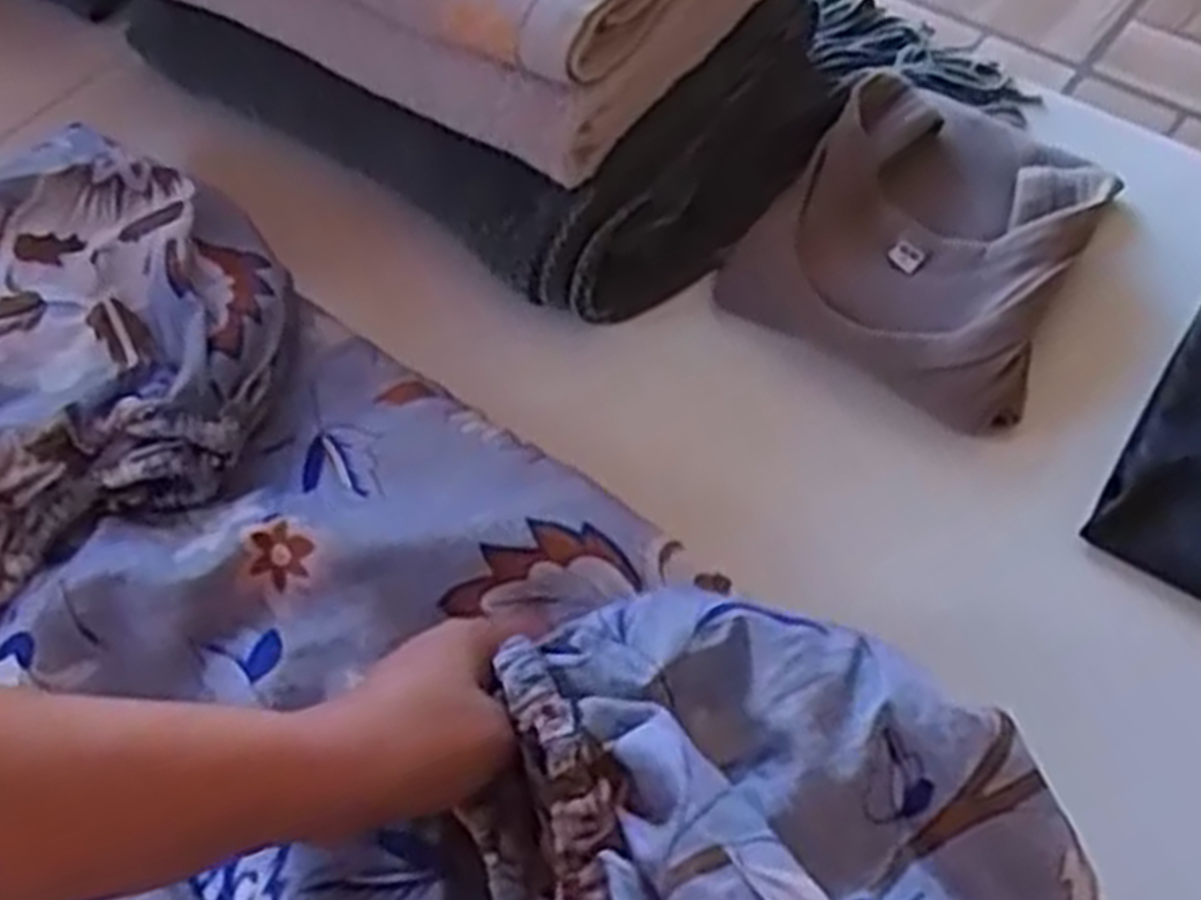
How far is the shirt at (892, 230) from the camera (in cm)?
67.1
